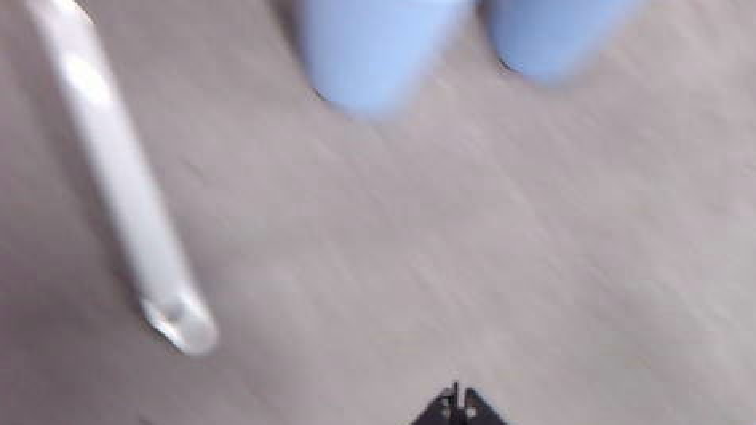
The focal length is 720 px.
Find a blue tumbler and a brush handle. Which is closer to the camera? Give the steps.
Blue tumbler: pixel (544, 27), depth ~ 39.7 cm
Brush handle: pixel (175, 307), depth ~ 31.4 cm
Comparison: 31.4 < 39.7
Answer: brush handle
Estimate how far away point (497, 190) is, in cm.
40.5
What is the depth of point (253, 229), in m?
0.347
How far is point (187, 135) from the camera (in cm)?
35.6
